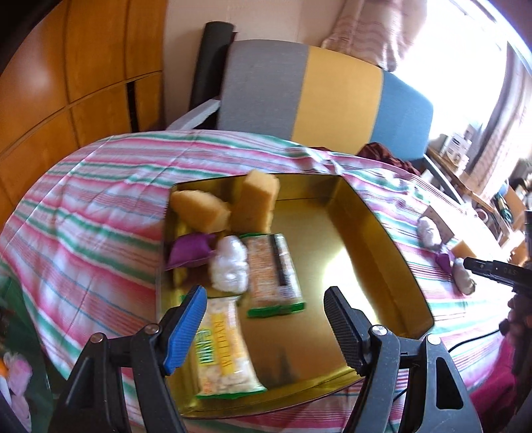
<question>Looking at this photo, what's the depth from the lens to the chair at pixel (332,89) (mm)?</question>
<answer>734mm</answer>
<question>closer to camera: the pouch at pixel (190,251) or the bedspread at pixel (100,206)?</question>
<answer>the pouch</answer>
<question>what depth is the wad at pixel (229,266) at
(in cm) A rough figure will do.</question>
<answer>20cm</answer>
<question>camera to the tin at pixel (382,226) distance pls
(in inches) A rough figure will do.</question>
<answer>10in</answer>
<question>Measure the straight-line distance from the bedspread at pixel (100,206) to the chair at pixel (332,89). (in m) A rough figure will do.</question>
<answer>0.98m</answer>
